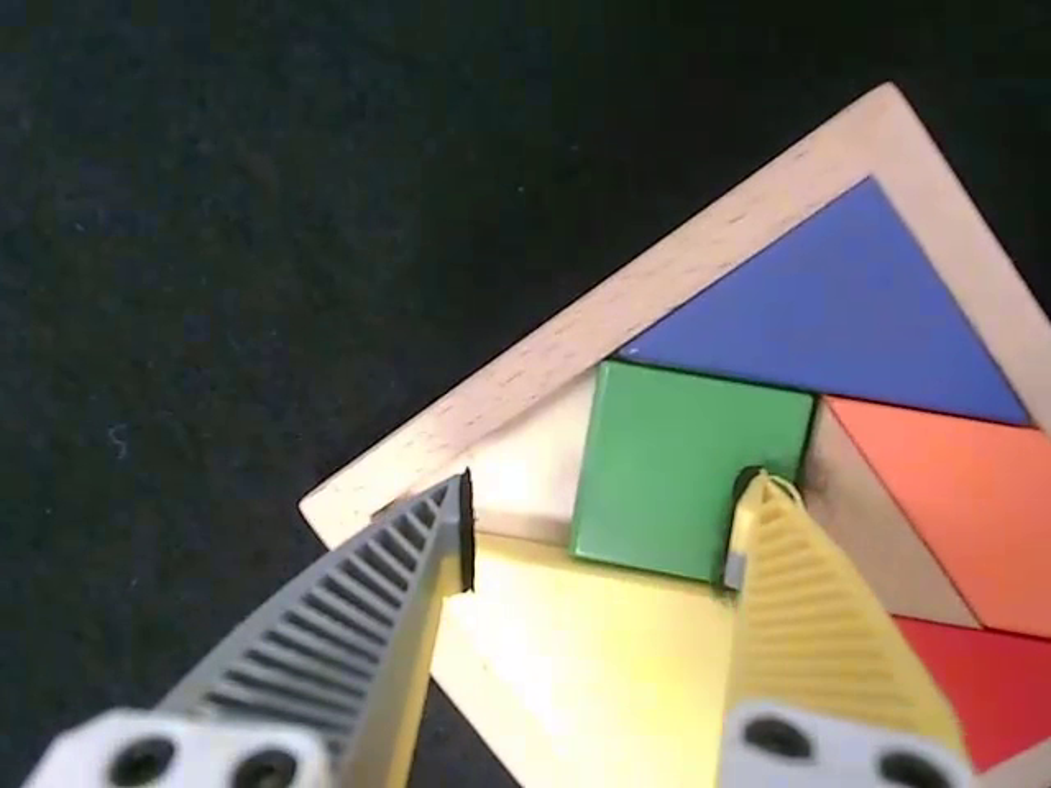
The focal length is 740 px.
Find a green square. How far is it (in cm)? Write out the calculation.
Position in the image: (682, 468)
Endpoints: (673, 576), (708, 377)
Size in pixels = √((708 − 673)² + (576 − 377)²) = 202 px
Actual size ≈ 3.6 cm
Depth = focal length × actual size / size in pixels = 740 × 3.6 / 202 = 13.2 cm
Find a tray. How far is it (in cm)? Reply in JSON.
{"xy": [542, 375], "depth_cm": 12.7}
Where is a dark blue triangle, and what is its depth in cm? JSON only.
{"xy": [838, 314], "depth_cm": 11.9}
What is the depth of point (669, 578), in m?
0.133
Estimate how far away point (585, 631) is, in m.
0.135
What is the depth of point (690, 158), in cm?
12.3
